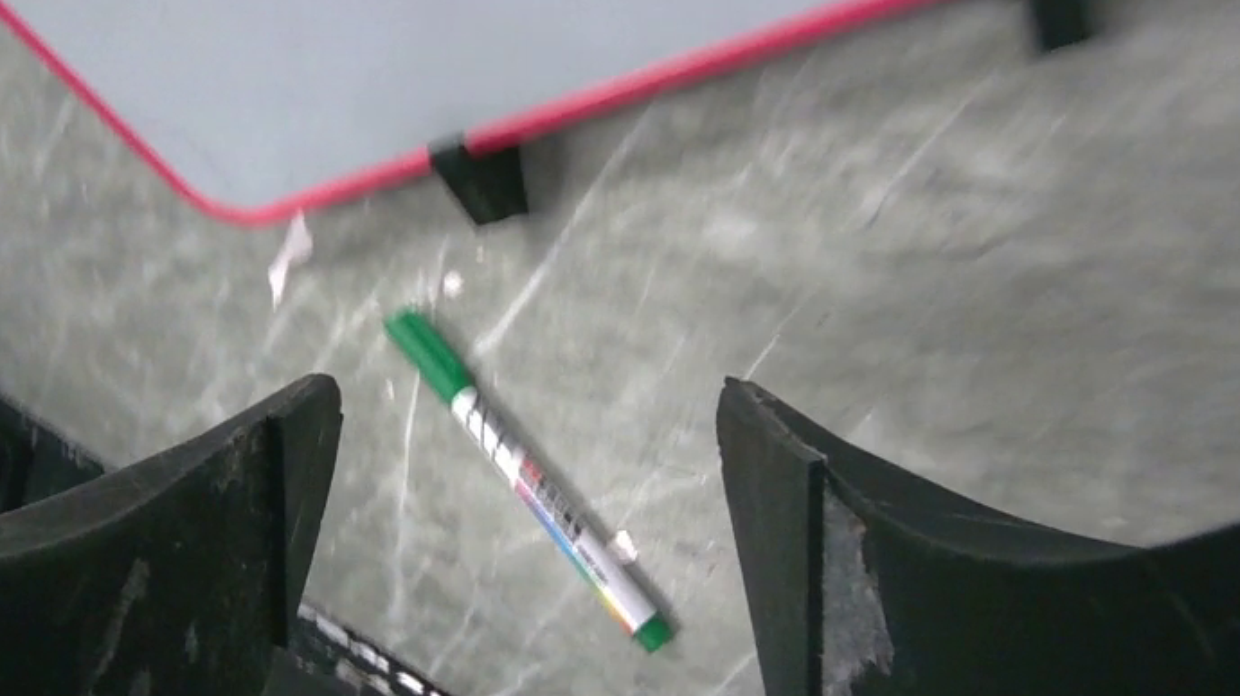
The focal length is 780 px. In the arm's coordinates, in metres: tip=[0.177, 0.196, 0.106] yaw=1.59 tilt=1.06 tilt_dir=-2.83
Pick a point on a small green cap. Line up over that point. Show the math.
Small green cap: at (655, 633)
Going straight down, the gripper lands at: (695, 399)
Error right in the picture ≈ -0.012 m
Error up in the picture ≈ -0.068 m
Picture right, in the arm's axes = (cos(yaw), sin(yaw)) = (cos(1.59), sin(1.59)) = (-0.019, 1.000)
Picture up, in the arm's axes = (-sin(yaw), cos(yaw)) = (-1.000, -0.019)
Move = error right × picture right + error up × picture up = -0.012 × (-0.019, 1.000) + (-0.068) × (-1.000, -0.019) = (0.068, -0.011) m
Target = tip + move = (0.177, 0.196) + (0.068, -0.011) = (0.245, 0.185) m
Distance to move = √(0.068² + (-0.011)²) = 0.069 m
Lined up before moving (within 0.02 m)? 0.069 ≥ 0.02, so no
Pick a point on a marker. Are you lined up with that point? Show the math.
Marker: at (411, 331)
Going straight down, the gripper lands at: (695, 399)
Error right in the picture ≈ -0.102 m
Error up in the picture ≈ 0.024 m
Picture right, in the arm's axes = (cos(yaw), sin(yaw)) = (cos(1.59), sin(1.59)) = (-0.019, 1.000)
Picture up, in the arm's axes = (-sin(yaw), cos(yaw)) = (-1.000, -0.019)
Move = error right × picture right + error up × picture up = -0.102 × (-0.019, 1.000) + 0.024 × (-1.000, -0.019) = (-0.022, -0.102) m
Target = tip + move = (0.177, 0.196) + (-0.022, -0.102) = (0.155, 0.094) m
Distance to move = √((-0.022)² + (-0.102)²) = 0.104 m
Lined up (within 0.02 m)? 0.104 ≥ 0.02, so no
